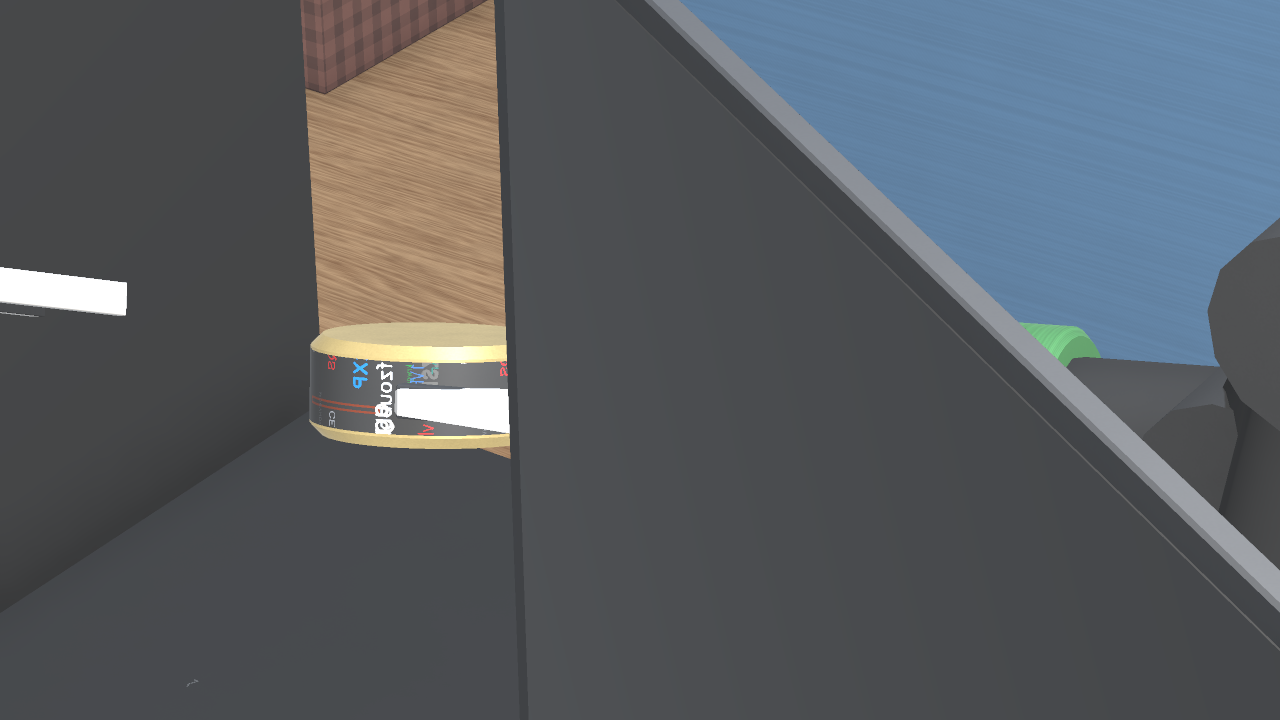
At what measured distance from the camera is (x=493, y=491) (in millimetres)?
1901

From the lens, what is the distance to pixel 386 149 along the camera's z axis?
398.5 centimetres

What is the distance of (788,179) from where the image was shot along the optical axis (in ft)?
3.609

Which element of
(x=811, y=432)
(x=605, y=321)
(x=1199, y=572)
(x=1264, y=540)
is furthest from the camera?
(x=1264, y=540)

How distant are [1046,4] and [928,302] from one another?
86.5 centimetres

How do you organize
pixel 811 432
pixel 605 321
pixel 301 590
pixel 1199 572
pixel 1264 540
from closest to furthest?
pixel 1199 572, pixel 811 432, pixel 605 321, pixel 1264 540, pixel 301 590

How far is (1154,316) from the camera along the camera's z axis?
6.301ft

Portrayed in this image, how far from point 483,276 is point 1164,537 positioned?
111.81 inches

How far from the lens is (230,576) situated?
1846mm

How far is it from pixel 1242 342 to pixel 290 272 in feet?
2.262

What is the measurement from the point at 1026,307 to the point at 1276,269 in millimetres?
634

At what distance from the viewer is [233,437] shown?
194.9cm

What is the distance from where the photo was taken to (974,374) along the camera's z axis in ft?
3.351

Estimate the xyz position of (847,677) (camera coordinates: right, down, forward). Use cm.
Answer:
(5.1, 7.9, 113.2)

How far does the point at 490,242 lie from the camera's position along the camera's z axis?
3.829 m

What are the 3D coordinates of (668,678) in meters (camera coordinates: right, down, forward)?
(0.008, 0.088, 1.257)

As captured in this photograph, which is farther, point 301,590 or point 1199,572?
point 301,590

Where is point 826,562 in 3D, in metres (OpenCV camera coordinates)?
(0.046, 0.050, 1.129)

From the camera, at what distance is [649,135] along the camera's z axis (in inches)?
46.56

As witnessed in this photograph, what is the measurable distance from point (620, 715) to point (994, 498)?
0.978 ft

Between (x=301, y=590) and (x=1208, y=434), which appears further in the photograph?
(x=301, y=590)

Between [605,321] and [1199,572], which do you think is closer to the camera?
[1199,572]

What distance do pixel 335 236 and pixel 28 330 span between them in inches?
79.96
